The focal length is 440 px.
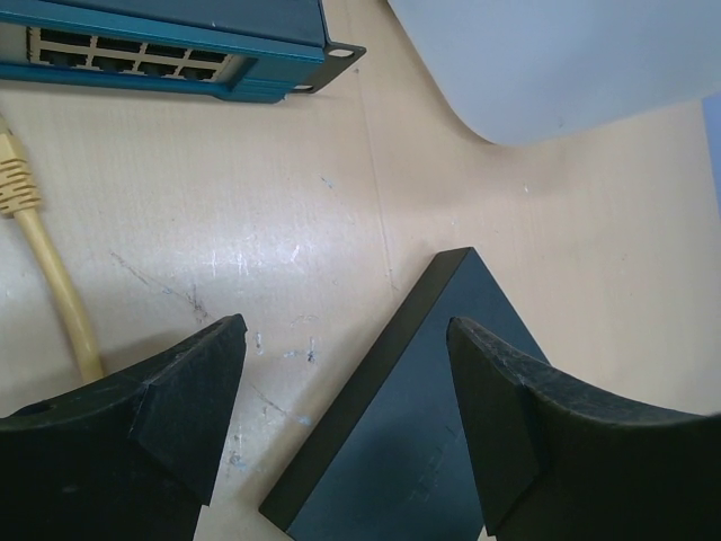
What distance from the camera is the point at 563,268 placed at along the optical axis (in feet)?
1.086

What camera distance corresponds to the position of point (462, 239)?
0.264 meters

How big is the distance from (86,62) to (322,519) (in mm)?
177

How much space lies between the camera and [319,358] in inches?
7.80

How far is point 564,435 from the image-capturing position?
66mm

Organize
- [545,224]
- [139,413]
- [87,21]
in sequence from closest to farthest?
[139,413] → [87,21] → [545,224]

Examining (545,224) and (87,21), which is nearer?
(87,21)

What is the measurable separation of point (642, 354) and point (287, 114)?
38.2 cm

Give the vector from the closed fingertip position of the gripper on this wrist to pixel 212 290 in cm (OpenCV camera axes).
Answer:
(-5.3, -1.1, 2.3)

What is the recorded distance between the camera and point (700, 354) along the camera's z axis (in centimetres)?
49.3

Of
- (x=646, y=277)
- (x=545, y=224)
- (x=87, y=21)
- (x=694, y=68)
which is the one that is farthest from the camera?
(x=646, y=277)

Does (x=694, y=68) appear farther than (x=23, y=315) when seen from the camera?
Yes

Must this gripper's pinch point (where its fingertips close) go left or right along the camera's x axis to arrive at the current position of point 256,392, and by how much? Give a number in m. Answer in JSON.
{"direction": "left", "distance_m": 0.038}

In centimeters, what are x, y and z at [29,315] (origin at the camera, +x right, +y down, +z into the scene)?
(-10.5, 1.2, 13.7)

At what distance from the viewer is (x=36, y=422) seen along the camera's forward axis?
0.213ft

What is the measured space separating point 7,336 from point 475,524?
213 millimetres

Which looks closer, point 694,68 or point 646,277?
point 694,68

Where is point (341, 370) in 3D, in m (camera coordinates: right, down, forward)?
(-0.010, 0.043, 0.205)

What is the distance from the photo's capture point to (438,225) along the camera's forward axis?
25.3cm

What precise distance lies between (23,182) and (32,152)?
15mm

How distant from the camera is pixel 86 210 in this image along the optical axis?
14.9cm

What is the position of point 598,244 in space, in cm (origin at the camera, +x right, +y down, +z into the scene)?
(19.8, -2.8, 36.8)

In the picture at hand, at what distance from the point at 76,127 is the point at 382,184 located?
0.443 feet

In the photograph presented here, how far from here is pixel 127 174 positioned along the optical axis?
15.8 cm

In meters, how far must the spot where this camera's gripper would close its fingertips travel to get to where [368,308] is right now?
0.069

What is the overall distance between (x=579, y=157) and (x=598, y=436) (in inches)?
14.16

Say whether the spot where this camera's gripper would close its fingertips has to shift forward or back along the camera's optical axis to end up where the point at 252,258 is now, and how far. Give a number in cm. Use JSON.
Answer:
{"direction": "forward", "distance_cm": 3.4}
